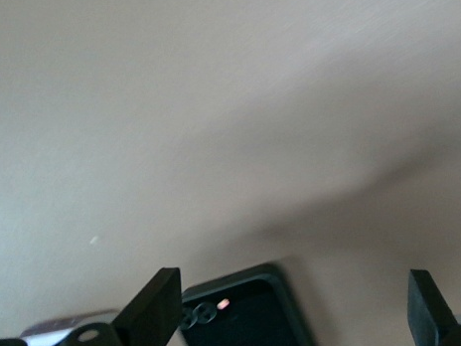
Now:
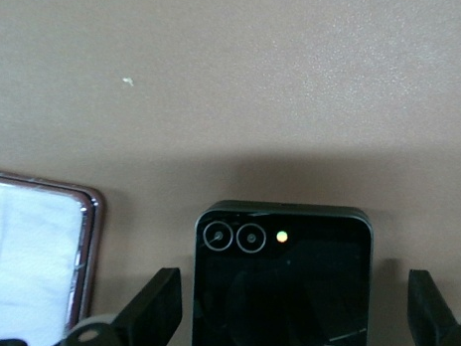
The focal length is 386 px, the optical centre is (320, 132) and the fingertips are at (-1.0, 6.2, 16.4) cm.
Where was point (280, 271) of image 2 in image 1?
[232, 325]
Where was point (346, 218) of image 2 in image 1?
[253, 280]
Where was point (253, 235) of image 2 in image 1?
[207, 309]
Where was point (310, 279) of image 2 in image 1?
[252, 324]
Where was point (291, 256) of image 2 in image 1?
[234, 314]
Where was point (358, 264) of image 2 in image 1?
[274, 305]
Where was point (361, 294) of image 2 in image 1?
[286, 322]
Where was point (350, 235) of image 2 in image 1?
[262, 288]
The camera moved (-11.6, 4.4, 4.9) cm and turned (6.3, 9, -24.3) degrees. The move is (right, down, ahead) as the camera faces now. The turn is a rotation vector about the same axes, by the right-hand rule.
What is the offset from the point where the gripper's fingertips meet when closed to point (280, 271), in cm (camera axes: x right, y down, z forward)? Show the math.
Same point in image 1: (232, 325)
Lens distortion: small
Without the rotation = (232, 325) rotated by (-6.3, -9, 24.3) degrees = (67, 320)
Parallax in x = 67 − 280 = -213 px
Pixels from centre = 67 − 320 = -253 px
Depth = (focal length × move right − pixels from centre × move ahead) / parallax = (386 × (-11.6) − (-253) × 4.9) / (-213) = (-4477.6 − (-1239.7)) / (-213) = -3237.9 / (-213) = 15.2 cm
Right of the camera = (x − centre x) × depth / focal length = (280 − 320) × 15.2 / 386 = -1.6 cm
Down from the camera = (y − centre y) × depth / focal length = (271 − 132) × 15.2 / 386 = 5.5 cm
From the fingertips = (right, down, depth) − fingertips = (-1.6, 5.5, 15.2) − (-1.0, 6.2, 16.4) = (-0.6, -0.7, -1.2) cm
Would the fingertips close on that exact spot? yes
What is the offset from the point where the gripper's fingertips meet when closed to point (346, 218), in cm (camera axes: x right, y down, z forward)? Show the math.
Same point in image 1: (253, 280)
Lens distortion: small
Without the rotation = (253, 280) rotated by (-6.3, -9, 24.3) degrees = (114, 280)
Parallax in x = 114 − 346 = -232 px
Pixels from centre = 114 − 320 = -206 px
Depth = (focal length × move right − pixels from centre × move ahead) / parallax = (386 × (-11.6) − (-206) × 4.9) / (-232) = (-4477.6 − (-1009.4)) / (-232) = -3468.2 / (-232) = 14.9 cm
Right of the camera = (x − centre x) × depth / focal length = (346 − 320) × 14.9 / 386 = 1.0 cm
Down from the camera = (y − centre y) × depth / focal length = (218 − 132) × 14.9 / 386 = 3.3 cm
From the fingertips = (right, down, depth) − fingertips = (1.0, 3.3, 14.9) − (-1.0, 6.2, 16.4) = (2.0, -2.9, -1.5) cm
Would the fingertips close on that exact spot? no
